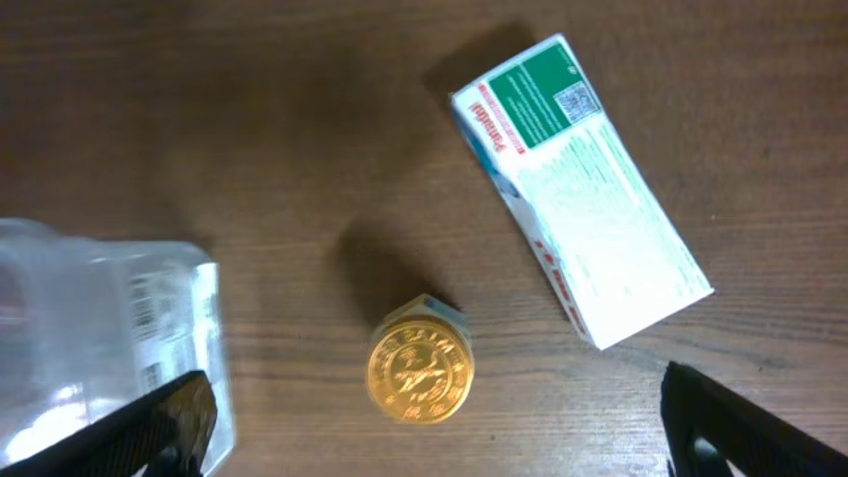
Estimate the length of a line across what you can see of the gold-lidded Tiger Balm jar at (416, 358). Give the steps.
Real size ≈ 3.8 cm
Edges: (373, 348), (474, 372)
Apparent size = √((474 − 373)² + (372 − 348)²) = 104 px
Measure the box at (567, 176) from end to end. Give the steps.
Real size ≈ 12.1 cm
Edges: (502, 63), (652, 324)
Apparent size = √((652 − 502)² + (324 − 63)²) = 301 px
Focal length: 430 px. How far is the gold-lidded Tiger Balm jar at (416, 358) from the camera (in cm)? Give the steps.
Distance = focal length × real size ÷ apparent size = 430 × 3.8 ÷ 104 = 15.7 cm
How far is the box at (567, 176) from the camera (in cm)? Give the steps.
Distance = focal length × real size ÷ apparent size = 430 × 12.1 ÷ 301 = 17.3 cm
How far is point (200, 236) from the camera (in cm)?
21.7
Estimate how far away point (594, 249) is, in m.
0.17
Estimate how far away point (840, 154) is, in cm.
19.4
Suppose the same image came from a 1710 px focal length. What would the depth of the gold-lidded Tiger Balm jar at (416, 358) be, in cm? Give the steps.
Distance = focal length × real size ÷ apparent size = 1710 × 3.8 ÷ 104 = 62.5 cm
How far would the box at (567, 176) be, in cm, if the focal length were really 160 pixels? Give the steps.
Distance = focal length × real size ÷ apparent size = 160 × 12.1 ÷ 301 = 6.4 cm
